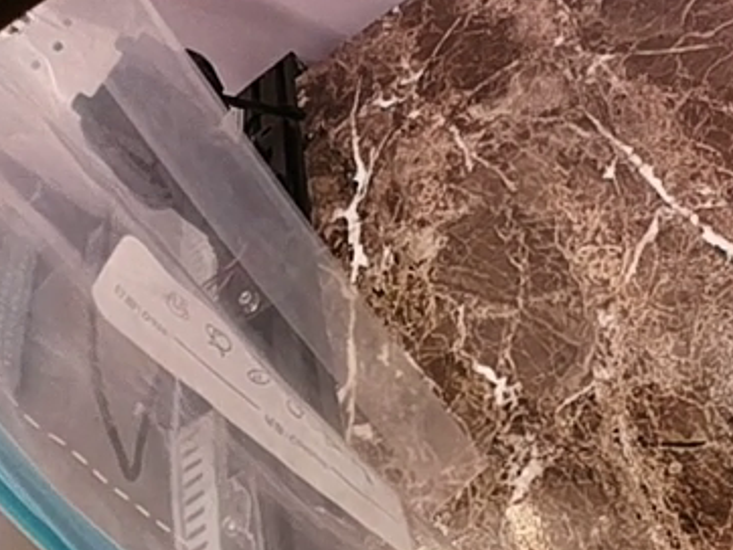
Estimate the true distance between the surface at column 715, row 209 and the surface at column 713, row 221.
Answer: approximately 7 mm
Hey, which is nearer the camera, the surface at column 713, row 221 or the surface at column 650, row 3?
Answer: the surface at column 713, row 221
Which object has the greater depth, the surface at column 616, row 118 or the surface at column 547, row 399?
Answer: the surface at column 616, row 118
